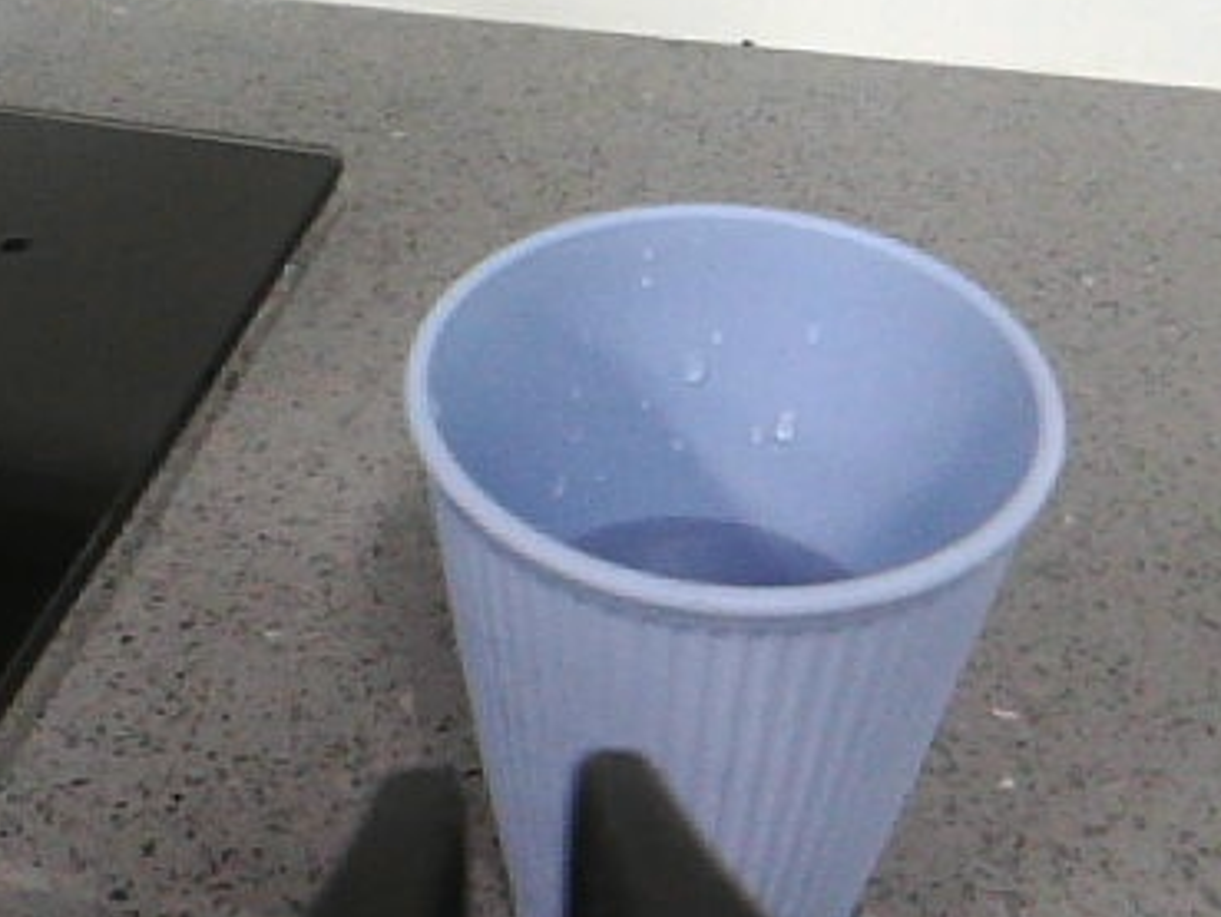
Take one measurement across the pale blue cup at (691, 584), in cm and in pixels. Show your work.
Actual span ~ 6.7 cm
Opposite edges: (450, 587), (1000, 581)
Span in the image = sqrt((1000 - 450)**2 + (587 - 581)**2) = 550 px
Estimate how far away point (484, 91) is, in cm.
49.2
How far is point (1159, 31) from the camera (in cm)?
49.2
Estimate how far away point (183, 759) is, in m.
0.295
